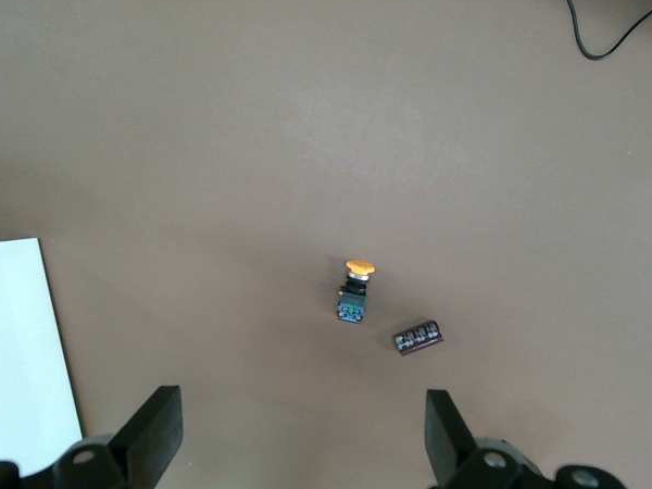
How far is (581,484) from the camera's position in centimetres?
9.2

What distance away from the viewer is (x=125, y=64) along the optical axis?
573 millimetres

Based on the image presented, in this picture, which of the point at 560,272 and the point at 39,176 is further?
the point at 39,176

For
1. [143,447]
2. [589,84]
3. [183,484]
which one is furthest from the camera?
[183,484]

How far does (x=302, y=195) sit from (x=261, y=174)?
0.063 metres

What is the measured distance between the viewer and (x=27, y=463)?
55.1cm

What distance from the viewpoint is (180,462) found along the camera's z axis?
2.119 ft

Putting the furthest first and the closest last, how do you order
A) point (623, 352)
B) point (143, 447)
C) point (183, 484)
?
point (183, 484) → point (623, 352) → point (143, 447)

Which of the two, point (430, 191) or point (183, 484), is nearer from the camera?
point (430, 191)

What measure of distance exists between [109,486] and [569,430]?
67.3 cm

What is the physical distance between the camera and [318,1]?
544 millimetres

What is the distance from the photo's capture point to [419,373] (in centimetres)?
59.9

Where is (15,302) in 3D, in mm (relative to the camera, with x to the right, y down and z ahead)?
(-412, 77, 562)

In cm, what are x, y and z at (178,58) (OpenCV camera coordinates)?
(-19.8, -25.0, 56.7)

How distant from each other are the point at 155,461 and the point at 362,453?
56.0 centimetres

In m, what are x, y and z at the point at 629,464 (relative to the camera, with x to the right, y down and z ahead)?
(0.441, 0.320, 0.594)

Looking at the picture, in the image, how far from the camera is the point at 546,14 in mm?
525

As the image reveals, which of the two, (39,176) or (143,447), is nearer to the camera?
(143,447)

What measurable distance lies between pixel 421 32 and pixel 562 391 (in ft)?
1.748

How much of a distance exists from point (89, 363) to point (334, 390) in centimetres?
37.0

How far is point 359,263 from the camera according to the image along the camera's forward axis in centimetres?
56.9

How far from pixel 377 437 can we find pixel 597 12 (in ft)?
2.112

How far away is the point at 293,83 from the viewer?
0.560 metres
